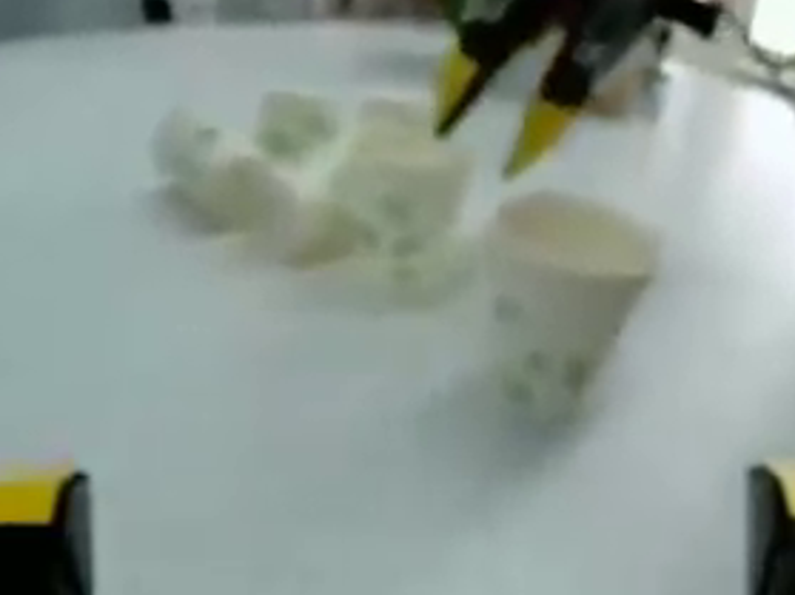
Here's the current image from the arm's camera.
Please work out how wide the paper cup @ <591, 243> is. Report lengths in inches.
2.4

Whats the length of the paper cup @ <591, 243>
Report lengths in inches.
3.5

how far away is the paper cup @ <591, 243> from the camera in this shot
Report lengths in inches.
10.4

